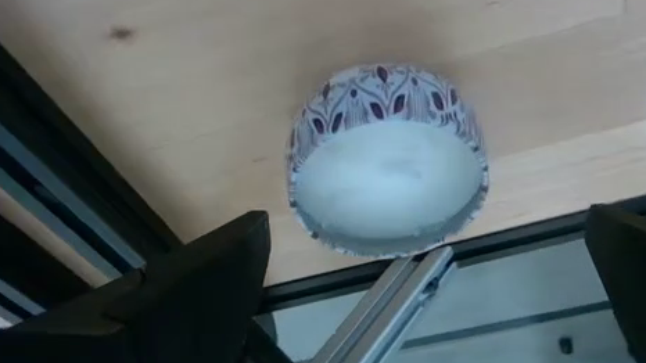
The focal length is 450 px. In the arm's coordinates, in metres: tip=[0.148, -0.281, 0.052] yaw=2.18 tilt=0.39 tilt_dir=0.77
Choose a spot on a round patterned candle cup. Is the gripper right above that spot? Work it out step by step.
Round patterned candle cup: pixel (387, 160)
Spot straight below the gripper: (413, 152)
Error right in the image ≈ -0.008 m
Error up in the image ≈ -0.002 m
Image right, in the arm's axes = (cos(yaw), sin(yaw)) = (cos(2.18), sin(2.18)) = (-0.572, 0.820)
Image up, in the arm's axes = (-sin(yaw), cos(yaw)) = (-0.820, -0.572)
Move = error right × image right + error up × image up = -0.008 × (-0.572, 0.820) + (-0.002) × (-0.820, -0.572) = (0.006, -0.005) m
Target = tip + move = (0.148, -0.281) + (0.006, -0.005) = (0.154, -0.286) m
Distance to move = √(0.006² + (-0.005)²) = 0.008 m
Lined up (within 0.02 m)? 0.008 < 0.02, so yes
